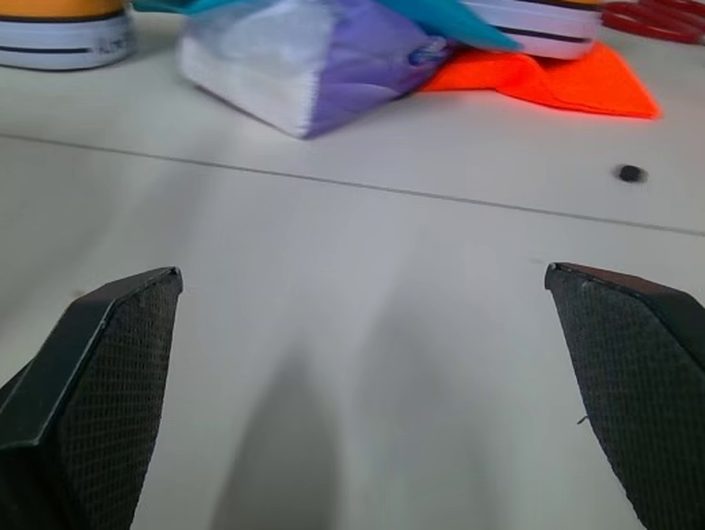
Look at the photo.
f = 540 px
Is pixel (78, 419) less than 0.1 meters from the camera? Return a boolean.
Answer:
true
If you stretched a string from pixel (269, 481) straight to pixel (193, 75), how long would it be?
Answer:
about 0.229 meters
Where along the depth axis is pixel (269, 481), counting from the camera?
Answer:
about 0.116 meters
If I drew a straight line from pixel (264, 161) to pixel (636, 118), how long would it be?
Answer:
about 0.202 meters
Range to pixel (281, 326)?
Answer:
about 0.153 meters
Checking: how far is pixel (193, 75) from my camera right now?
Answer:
about 0.278 meters
